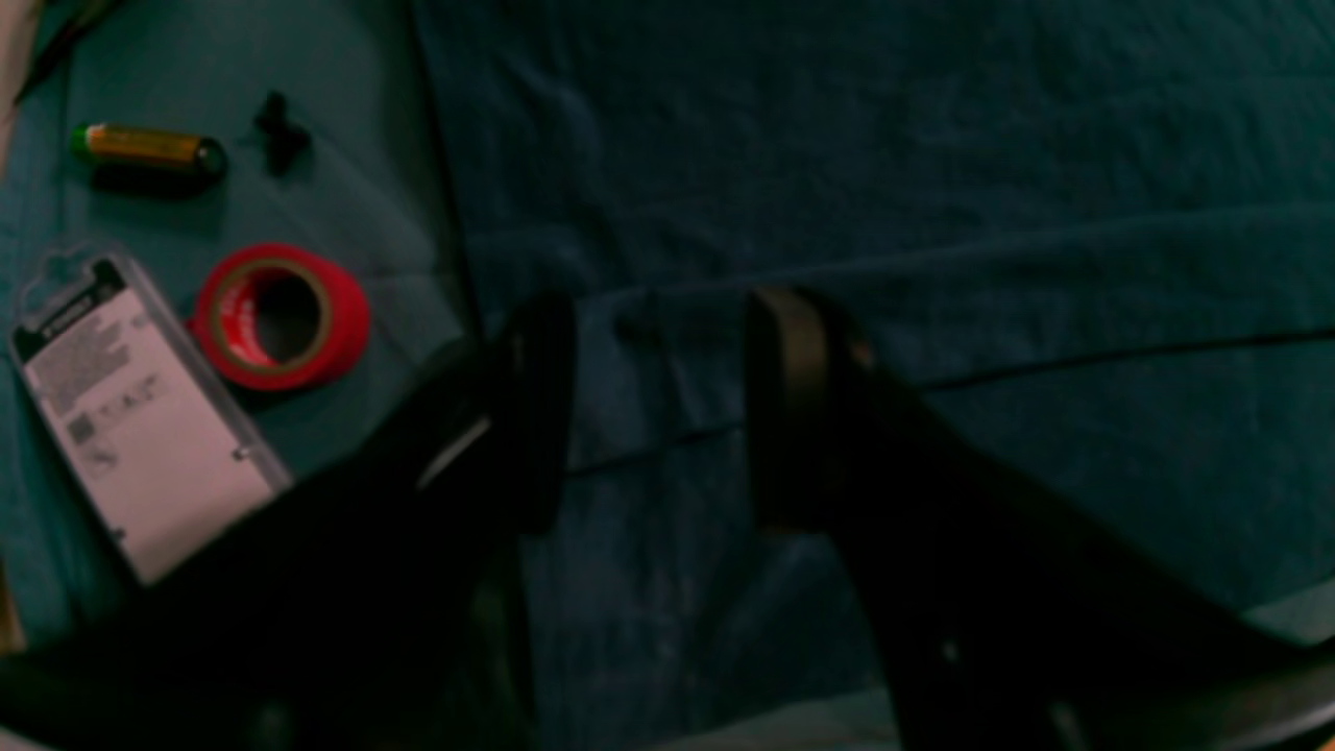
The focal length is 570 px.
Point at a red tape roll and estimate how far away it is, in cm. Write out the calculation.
Position in the image: (271, 277)
Endpoints: (254, 388), (311, 254)
Span in the image = sqrt((311 - 254)**2 + (388 - 254)**2) = 146 px
Real span ~ 4.6 cm
Depth = focal length * real span / span in the image = 570 * 4.6 / 146 = 18.0 cm
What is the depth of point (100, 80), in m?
0.199
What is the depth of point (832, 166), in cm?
19.7
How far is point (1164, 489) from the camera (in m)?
0.192
